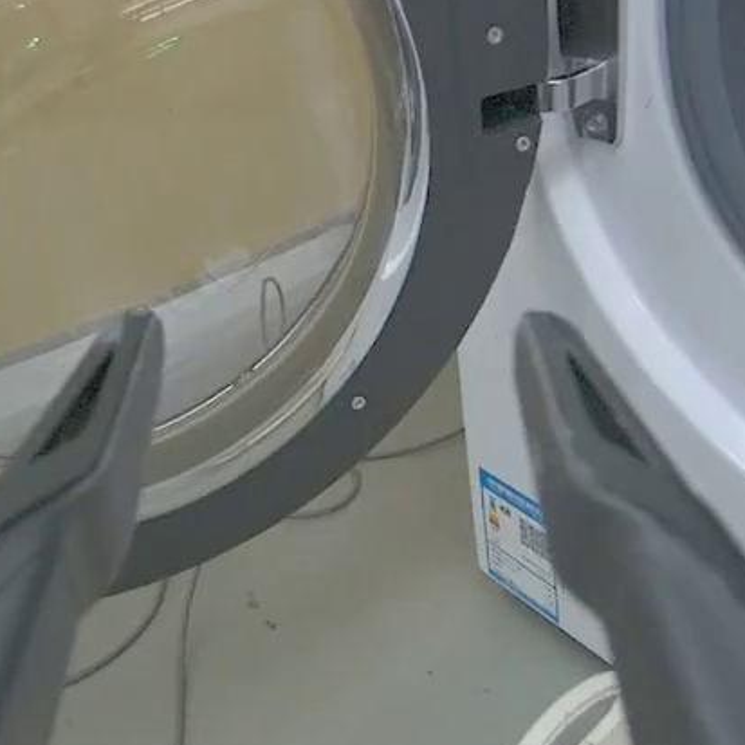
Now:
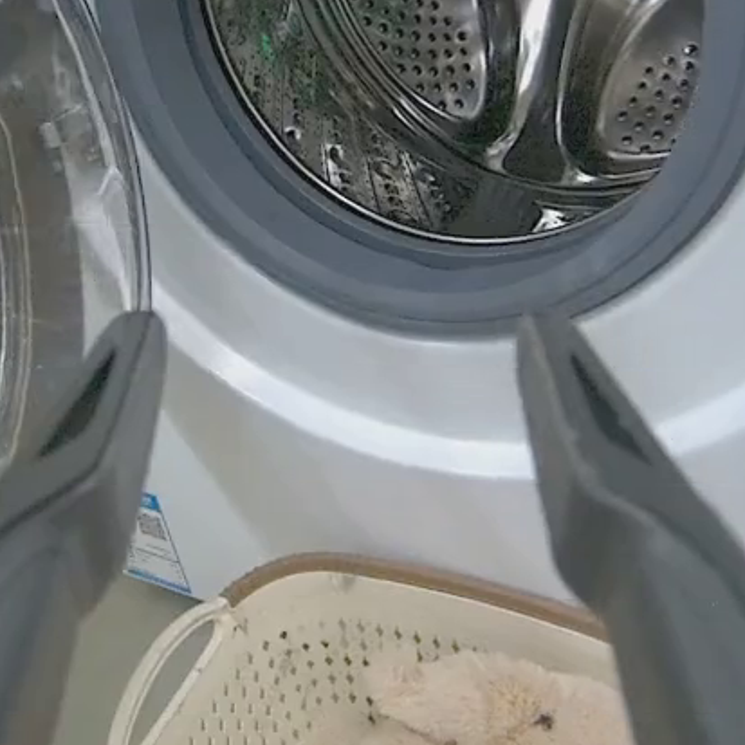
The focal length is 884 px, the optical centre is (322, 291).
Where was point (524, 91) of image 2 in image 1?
out of view
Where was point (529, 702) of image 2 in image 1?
out of view
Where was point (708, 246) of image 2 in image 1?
out of view
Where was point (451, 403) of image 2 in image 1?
out of view
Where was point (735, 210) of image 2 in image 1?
out of view
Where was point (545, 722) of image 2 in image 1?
out of view
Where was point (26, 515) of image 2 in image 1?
on the gripper
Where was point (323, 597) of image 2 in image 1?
out of view
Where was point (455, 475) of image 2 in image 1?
out of view
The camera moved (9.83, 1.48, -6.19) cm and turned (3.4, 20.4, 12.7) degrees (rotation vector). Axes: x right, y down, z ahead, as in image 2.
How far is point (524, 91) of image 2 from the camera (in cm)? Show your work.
In image 1: out of view, so can't triangulate
Depth by eye ≈ 77.7 cm
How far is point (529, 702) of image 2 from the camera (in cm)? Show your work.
In image 1: out of view, so can't triangulate
Depth by eye ≈ 45.5 cm
